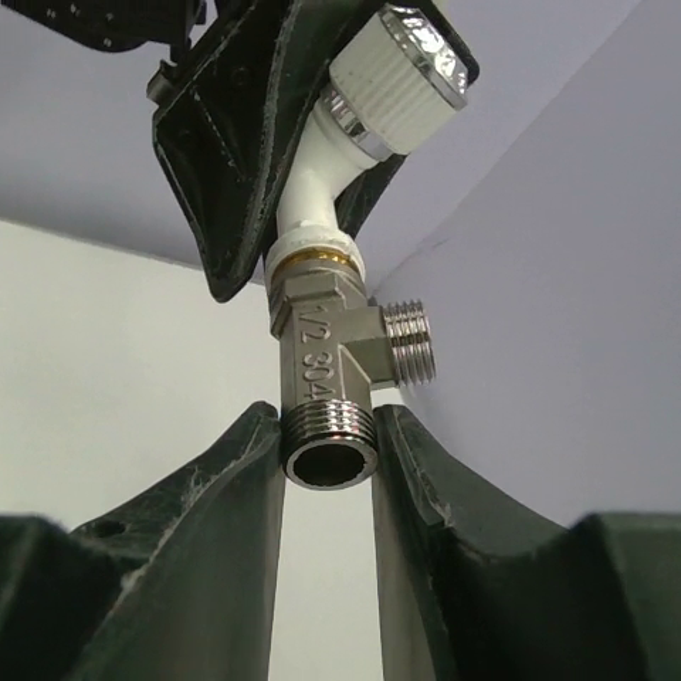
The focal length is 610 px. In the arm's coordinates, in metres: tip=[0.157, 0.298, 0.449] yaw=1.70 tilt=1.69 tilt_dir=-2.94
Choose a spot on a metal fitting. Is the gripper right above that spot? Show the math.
Metal fitting: pixel (353, 344)
Where the gripper would land: (328, 412)
Offset right in the picture: about -0.004 m
Offset up in the picture: about 0.005 m
Picture right, in the arm's axes = (cos(yaw), sin(yaw)) = (cos(1.70), sin(1.70)) = (-0.129, 0.992)
Picture up, in the arm's axes = (-sin(yaw), cos(yaw)) = (-0.992, -0.129)
Move = offset right * picture right + offset up * picture up = -0.004 * (-0.129, 0.992) + 0.005 * (-0.992, -0.129) = (-0.004, -0.005) m
Target = tip + move = (0.157, 0.298) + (-0.004, -0.005) = (0.153, 0.293) m
Distance to move = sqrt((-0.004)^2 + (-0.005)^2) = 0.006 m
Lined up (within 0.02 m)? 0.006 < 0.02, so yes
